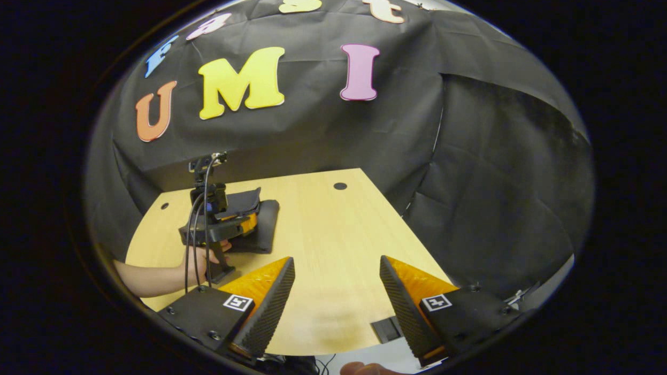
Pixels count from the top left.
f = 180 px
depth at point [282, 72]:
20.3 inches
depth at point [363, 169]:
34.5 inches
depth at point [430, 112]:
29.2 inches
